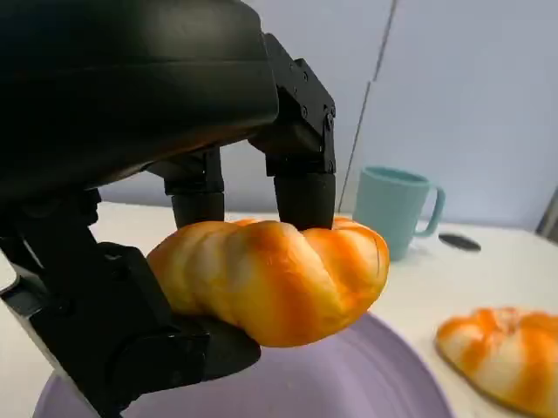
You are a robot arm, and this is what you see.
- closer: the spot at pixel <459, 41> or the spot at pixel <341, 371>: the spot at pixel <341, 371>
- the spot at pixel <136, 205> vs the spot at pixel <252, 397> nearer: the spot at pixel <252, 397>
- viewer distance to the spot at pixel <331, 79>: 44 centimeters
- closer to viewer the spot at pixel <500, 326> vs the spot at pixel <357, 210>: the spot at pixel <500, 326>
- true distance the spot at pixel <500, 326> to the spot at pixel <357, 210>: 18 centimeters
